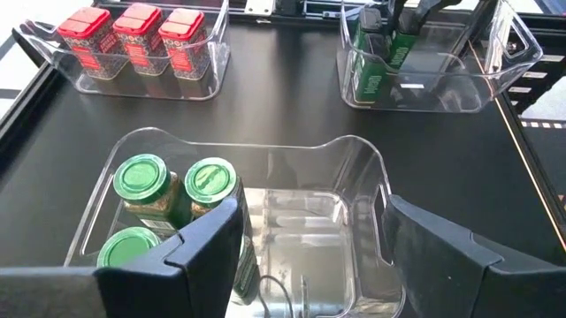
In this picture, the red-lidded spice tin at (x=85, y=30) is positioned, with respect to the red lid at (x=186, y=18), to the left.
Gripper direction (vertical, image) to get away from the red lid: down.
